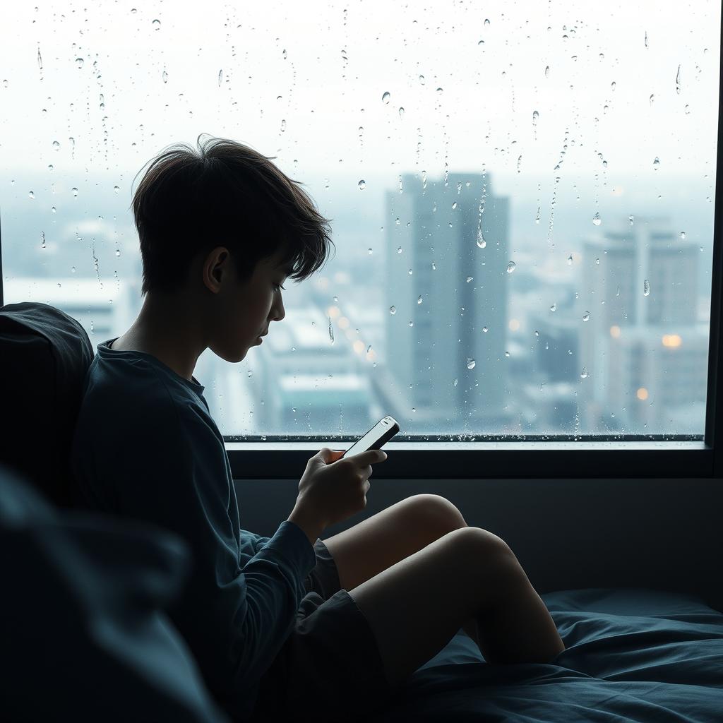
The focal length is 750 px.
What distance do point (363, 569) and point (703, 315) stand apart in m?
0.90

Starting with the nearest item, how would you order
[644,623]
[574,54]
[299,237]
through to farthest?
[299,237] → [644,623] → [574,54]

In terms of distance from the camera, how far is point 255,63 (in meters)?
1.41

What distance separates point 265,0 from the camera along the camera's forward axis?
140cm

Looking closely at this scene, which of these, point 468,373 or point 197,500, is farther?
point 468,373

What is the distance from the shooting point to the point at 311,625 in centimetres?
90

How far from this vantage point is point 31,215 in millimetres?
1467

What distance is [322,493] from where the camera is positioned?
90 cm

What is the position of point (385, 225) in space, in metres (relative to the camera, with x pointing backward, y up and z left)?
(-1.47, 0.27, -0.05)

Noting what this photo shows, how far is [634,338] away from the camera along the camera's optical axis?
1.52 metres

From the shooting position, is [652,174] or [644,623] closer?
[644,623]

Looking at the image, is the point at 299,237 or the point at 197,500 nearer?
the point at 197,500

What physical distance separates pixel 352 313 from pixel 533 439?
0.45m

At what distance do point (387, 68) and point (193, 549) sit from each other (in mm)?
1024

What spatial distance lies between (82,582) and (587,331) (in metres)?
1.41

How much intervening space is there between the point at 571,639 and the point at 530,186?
822 millimetres

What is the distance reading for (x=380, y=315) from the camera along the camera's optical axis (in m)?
1.50

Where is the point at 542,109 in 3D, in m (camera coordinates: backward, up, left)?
(-1.42, 0.48, -0.34)

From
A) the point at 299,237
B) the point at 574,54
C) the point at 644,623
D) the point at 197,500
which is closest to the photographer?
the point at 197,500

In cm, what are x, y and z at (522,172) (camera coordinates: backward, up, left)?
(-144, 36, -31)

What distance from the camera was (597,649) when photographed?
104 centimetres

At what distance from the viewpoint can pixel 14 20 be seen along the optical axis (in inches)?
55.5

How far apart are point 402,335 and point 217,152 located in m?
0.70
